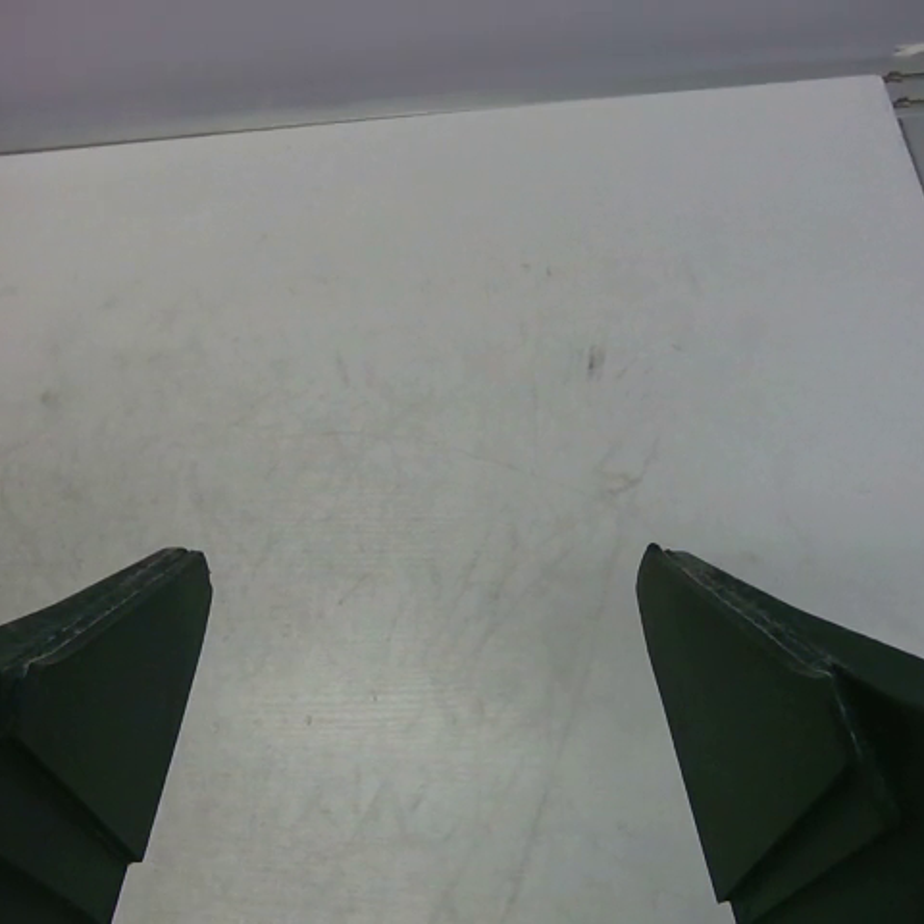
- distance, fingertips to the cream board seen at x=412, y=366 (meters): 0.37
